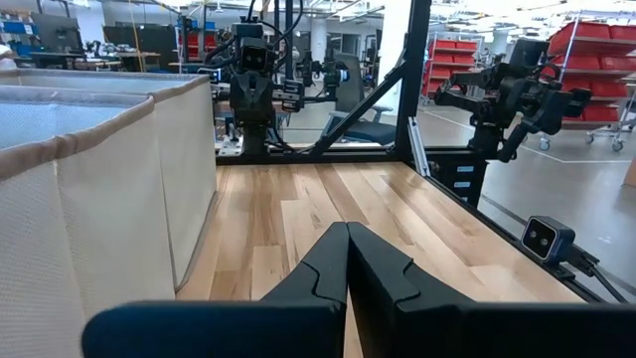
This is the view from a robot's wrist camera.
What's the z-distance of point (425, 39) from the camera (inches)?
27.9
What's the z-distance of point (22, 183) from the camera (inches)?
4.5
What's the z-distance of point (407, 295) from the camera (inches)?
2.4
What's the z-distance of point (124, 232) from the camera (inches)?
8.0
What's the z-distance of point (389, 81) from the camera (inches)?
29.1
